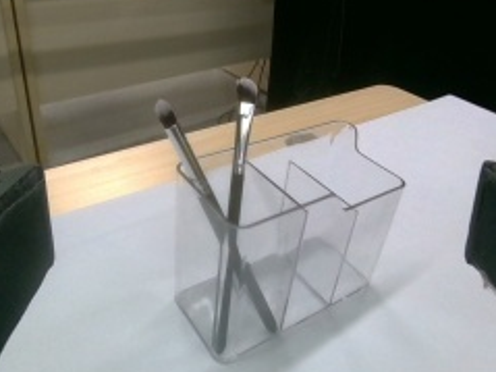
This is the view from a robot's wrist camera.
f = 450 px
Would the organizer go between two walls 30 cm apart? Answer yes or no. yes
